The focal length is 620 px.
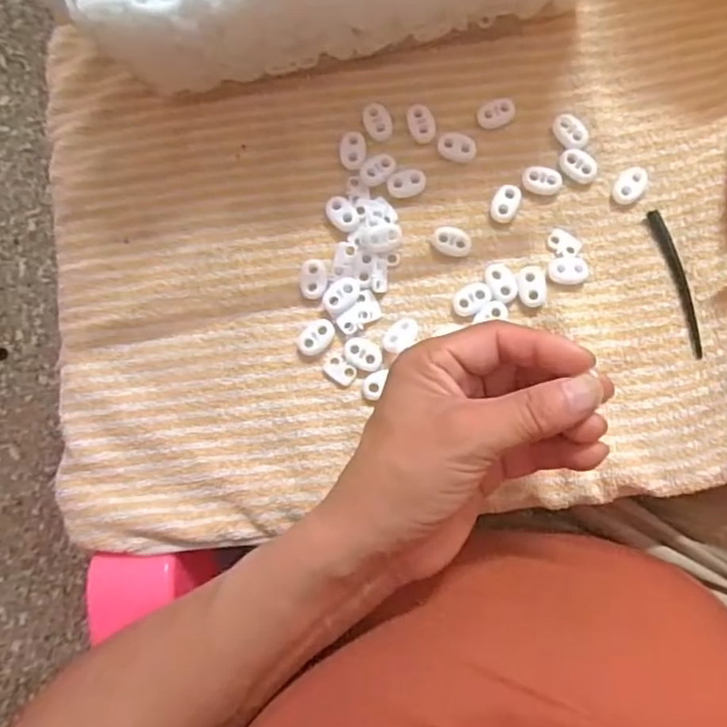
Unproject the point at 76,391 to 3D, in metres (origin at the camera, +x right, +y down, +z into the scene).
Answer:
(-0.162, 0.015, 0.364)

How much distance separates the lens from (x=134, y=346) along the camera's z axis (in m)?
0.36

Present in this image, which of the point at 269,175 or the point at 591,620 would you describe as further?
the point at 269,175

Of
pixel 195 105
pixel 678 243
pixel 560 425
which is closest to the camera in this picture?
pixel 560 425

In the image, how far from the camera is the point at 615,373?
1.097 ft

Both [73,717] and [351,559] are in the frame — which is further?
[73,717]

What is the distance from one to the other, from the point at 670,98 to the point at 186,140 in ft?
0.94

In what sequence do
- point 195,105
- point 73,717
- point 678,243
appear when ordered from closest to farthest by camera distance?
point 73,717
point 678,243
point 195,105

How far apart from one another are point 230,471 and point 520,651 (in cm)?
17.5

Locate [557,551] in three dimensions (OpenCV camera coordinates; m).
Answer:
(0.100, 0.096, 0.313)

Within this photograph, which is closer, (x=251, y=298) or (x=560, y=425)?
(x=560, y=425)

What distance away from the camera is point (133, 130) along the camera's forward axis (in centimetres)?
38.1

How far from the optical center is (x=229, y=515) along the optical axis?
1.146ft

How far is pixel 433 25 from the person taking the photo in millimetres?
337

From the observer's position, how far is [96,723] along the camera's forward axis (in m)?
0.28

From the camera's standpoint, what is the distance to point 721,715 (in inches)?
9.41

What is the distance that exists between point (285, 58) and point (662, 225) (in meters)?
0.23

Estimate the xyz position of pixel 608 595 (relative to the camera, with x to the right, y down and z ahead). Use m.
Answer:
(0.114, 0.108, 0.283)

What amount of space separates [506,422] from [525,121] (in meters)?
0.20

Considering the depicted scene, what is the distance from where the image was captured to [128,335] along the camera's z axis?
0.36m

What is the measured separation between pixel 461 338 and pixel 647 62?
0.22m

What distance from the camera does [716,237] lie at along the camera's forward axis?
0.34 metres

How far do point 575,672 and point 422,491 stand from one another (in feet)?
0.34
